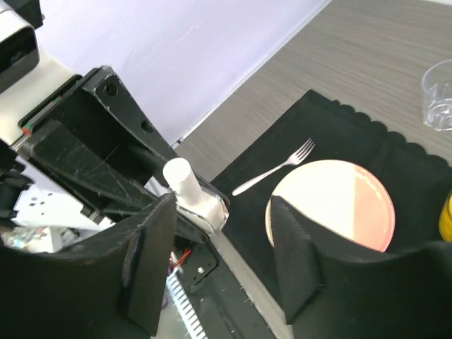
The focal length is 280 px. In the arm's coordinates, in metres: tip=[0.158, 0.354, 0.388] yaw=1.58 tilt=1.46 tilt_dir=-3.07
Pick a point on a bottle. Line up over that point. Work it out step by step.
Bottle: at (200, 205)
Spot straight below the gripper: (327, 294)
Offset right in the image ≈ -0.025 m
Offset up in the image ≈ 0.011 m
Image right, in the arm's axes = (cos(yaw), sin(yaw)) = (cos(1.58), sin(1.58)) = (-0.009, 1.000)
Image up, in the arm's axes = (-sin(yaw), cos(yaw)) = (-1.000, -0.009)
Move = offset right × image right + offset up × image up = -0.025 × (-0.009, 1.000) + 0.011 × (-1.000, -0.009) = (-0.011, -0.025) m
New position = tip + move = (0.158, 0.354) + (-0.011, -0.025) = (0.147, 0.329) m
Distance to move = √((-0.011)² + (-0.025)²) = 0.027 m
Lined up to begin with (within 0.02 m)? 0.027 ≥ 0.02, so no
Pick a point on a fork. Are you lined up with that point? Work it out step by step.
Fork: at (299, 155)
Spot straight below the gripper: (327, 294)
Offset right in the image ≈ -0.009 m
Offset up in the image ≈ 0.257 m
Image right, in the arm's axes = (cos(yaw), sin(yaw)) = (cos(1.58), sin(1.58)) = (-0.009, 1.000)
Image up, in the arm's axes = (-sin(yaw), cos(yaw)) = (-1.000, -0.009)
Move = offset right × image right + offset up × image up = -0.009 × (-0.009, 1.000) + 0.257 × (-1.000, -0.009) = (-0.257, -0.011) m
New position = tip + move = (0.158, 0.354) + (-0.257, -0.011) = (-0.099, 0.343) m
Distance to move = √((-0.257)² + (-0.011)²) = 0.257 m
Lined up (within 0.02 m)? 0.257 ≥ 0.02, so no
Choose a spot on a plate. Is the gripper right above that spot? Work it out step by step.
Plate: at (336, 193)
Spot straight below the gripper: (327, 294)
Offset right in the image ≈ 0.044 m
Offset up in the image ≈ 0.160 m
Image right, in the arm's axes = (cos(yaw), sin(yaw)) = (cos(1.58), sin(1.58)) = (-0.009, 1.000)
Image up, in the arm's axes = (-sin(yaw), cos(yaw)) = (-1.000, -0.009)
Move = offset right × image right + offset up × image up = 0.044 × (-0.009, 1.000) + 0.160 × (-1.000, -0.009) = (-0.160, 0.043) m
New position = tip + move = (0.158, 0.354) + (-0.160, 0.043) = (-0.002, 0.397) m
Distance to move = √((-0.160)² + 0.043²) = 0.166 m
Lined up (within 0.02 m)? 0.166 ≥ 0.02, so no
